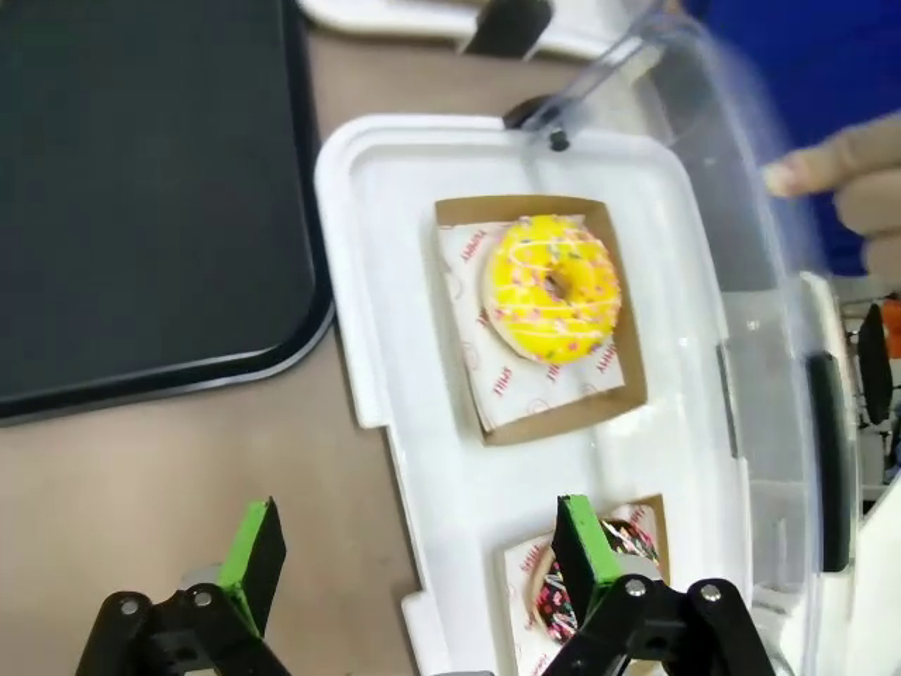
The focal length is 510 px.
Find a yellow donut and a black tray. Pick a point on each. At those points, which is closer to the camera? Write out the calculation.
Yellow donut: pixel (552, 296), depth ≈ 30.2 cm
Black tray: pixel (164, 257), depth ≈ 25.5 cm
Depths: 25.5 < 30.2
Closer to the camera: black tray
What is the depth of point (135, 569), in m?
0.227
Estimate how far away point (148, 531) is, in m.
0.233
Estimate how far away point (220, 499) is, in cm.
25.2
